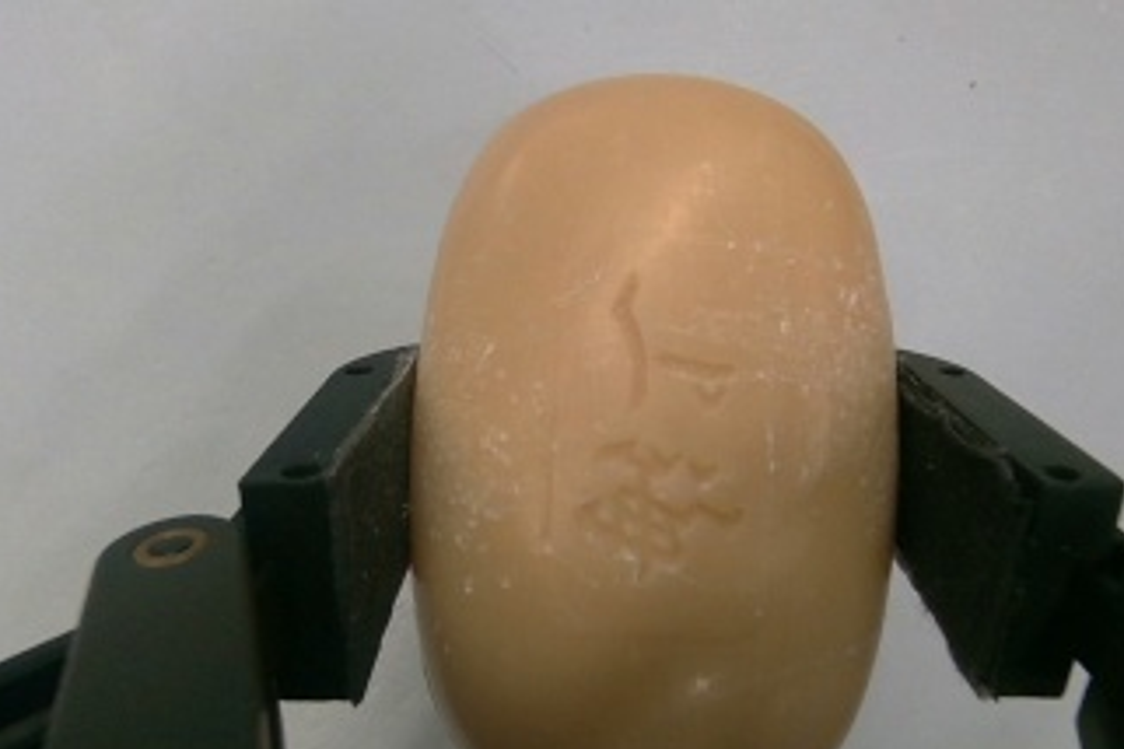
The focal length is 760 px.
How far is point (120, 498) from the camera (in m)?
0.150
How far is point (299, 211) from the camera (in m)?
0.163
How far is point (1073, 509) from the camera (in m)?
0.071
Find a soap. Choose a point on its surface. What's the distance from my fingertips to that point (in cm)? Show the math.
Where the fingertips would meet: pixel (632, 387), depth ≈ 10.8 cm
Soap: pixel (656, 393), depth ≈ 7.7 cm
Ahead = object depth - fingertip depth = 7.7 - 10.8 = -3.1 cm
Right of the fingertips ≈ 0.1 cm
Down from the fingertips ≈ 0.2 cm
Straight-line distance = √(ahead² + right² + down²) = √((-3.1)² + 0.1² + 0.2²) = 3.1 cm
